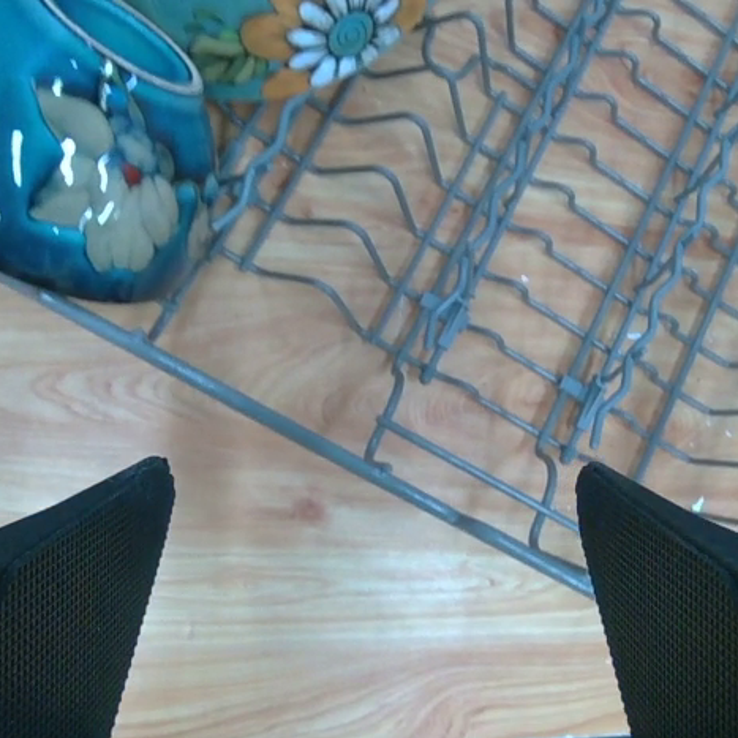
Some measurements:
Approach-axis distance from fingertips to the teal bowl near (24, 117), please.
roughly 100 millimetres
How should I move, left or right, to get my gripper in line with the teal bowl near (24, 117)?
left
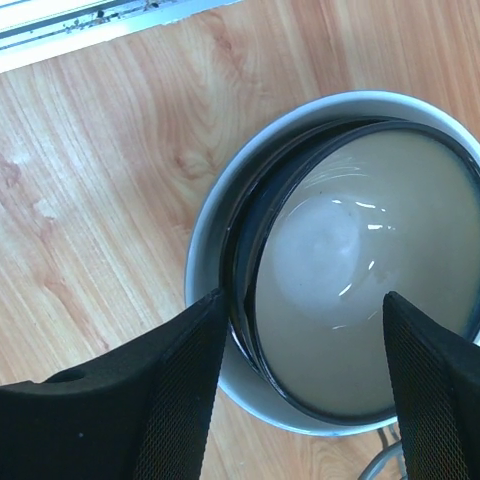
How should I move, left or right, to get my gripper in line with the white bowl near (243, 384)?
left
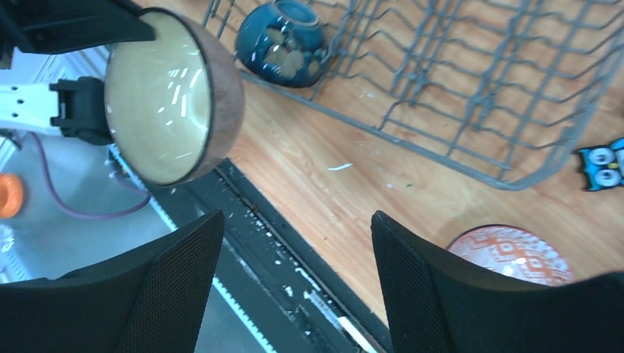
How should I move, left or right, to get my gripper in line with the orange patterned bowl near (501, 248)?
right
